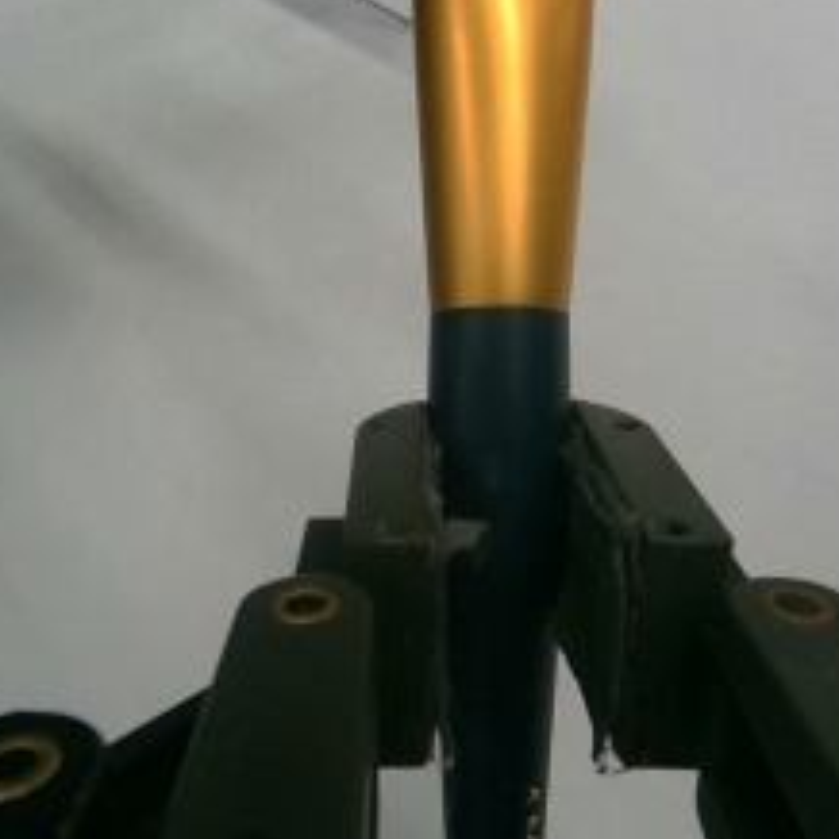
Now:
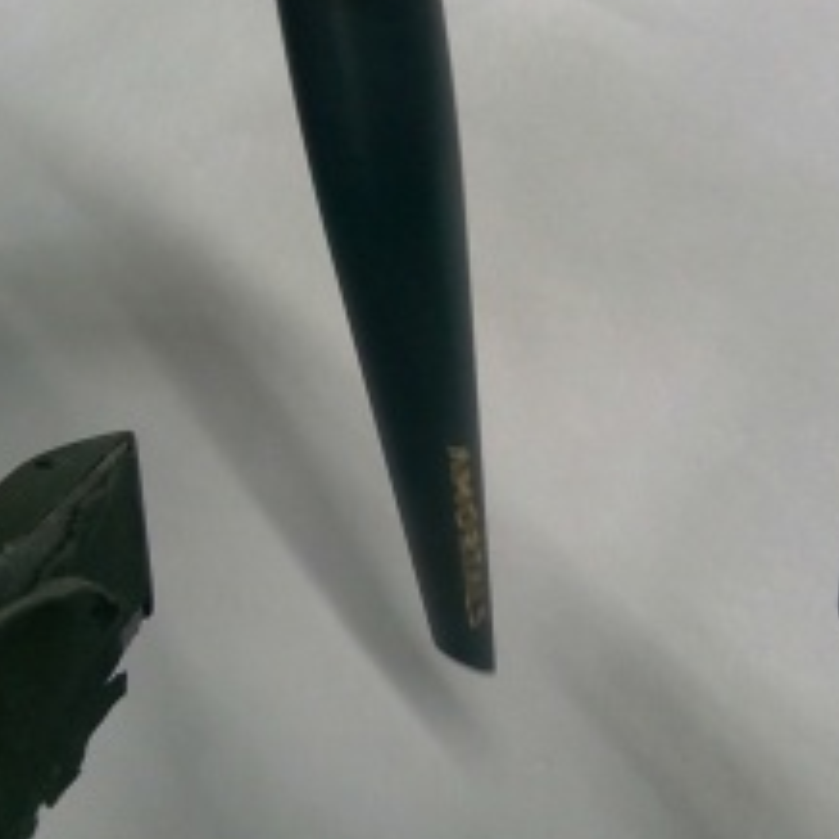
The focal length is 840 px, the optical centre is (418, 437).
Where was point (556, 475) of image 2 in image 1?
hidden
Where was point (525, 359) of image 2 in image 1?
[347, 367]
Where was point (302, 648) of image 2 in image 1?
[160, 593]
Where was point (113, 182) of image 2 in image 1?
[15, 226]
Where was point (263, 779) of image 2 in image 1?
[125, 694]
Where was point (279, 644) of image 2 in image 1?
[142, 591]
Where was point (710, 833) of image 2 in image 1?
hidden
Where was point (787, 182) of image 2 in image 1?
hidden
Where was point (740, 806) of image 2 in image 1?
hidden
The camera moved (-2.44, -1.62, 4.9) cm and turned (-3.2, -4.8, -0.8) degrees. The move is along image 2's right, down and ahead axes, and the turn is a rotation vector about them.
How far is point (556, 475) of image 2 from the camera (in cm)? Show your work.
Same point in image 1: hidden, so can't triangulate
Estimated depth ≈ 17.8 cm
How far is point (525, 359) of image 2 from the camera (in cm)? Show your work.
Same point in image 1: (347, 367)
Lens distortion: small
Corrected for the turn = (347, 367) rotated by (3.2, 4.8, 0.8) degrees = (419, 319)
Shift in x = 419 - 525 = -106 px
Pixels from centre = 419 - 418 = 1 px
Depth = (focal length × move right - pixels from centre × move ahead) / shift = (840 × (-2.44) - 1 × 4.9) / (-106) = (-2049.6 - 4.9) / (-106) = -2054.5 / (-106) = 19.4 cm
